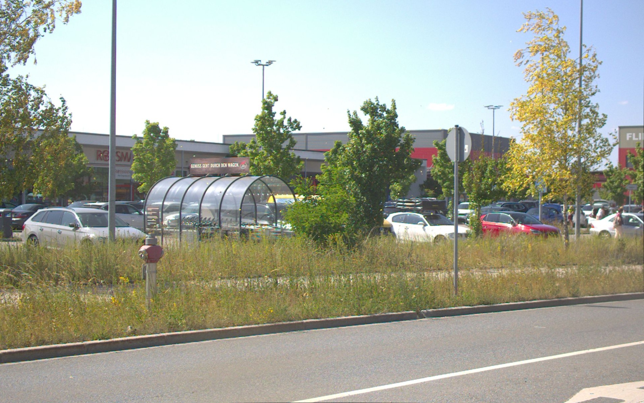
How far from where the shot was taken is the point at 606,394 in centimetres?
906

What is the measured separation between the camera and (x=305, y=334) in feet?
43.4

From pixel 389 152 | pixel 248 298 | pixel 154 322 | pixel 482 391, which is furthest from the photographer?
pixel 389 152

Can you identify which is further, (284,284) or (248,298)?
(284,284)

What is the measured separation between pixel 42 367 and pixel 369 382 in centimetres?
301

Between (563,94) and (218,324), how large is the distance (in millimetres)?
20525

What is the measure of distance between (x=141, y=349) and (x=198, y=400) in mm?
3325

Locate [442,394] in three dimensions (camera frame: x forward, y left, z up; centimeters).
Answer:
(894, -96, -152)

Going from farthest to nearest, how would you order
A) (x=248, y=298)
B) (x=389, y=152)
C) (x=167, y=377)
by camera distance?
(x=389, y=152) → (x=248, y=298) → (x=167, y=377)

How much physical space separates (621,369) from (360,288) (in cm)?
597

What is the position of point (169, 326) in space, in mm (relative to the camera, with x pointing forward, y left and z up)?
(12829, 1673, -1426)

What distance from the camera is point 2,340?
11.5 meters

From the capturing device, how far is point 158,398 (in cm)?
873

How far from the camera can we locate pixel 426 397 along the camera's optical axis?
8756 mm

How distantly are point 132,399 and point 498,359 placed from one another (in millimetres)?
3912

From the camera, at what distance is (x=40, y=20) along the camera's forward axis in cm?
2007

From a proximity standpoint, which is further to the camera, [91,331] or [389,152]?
[389,152]

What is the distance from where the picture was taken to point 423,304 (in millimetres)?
16231

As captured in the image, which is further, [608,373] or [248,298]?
[248,298]

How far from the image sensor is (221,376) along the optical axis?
9901 mm

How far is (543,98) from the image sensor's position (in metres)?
33.1

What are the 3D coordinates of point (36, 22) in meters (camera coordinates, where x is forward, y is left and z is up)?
(20.15, 4.97, 3.04)

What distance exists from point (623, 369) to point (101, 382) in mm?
4639
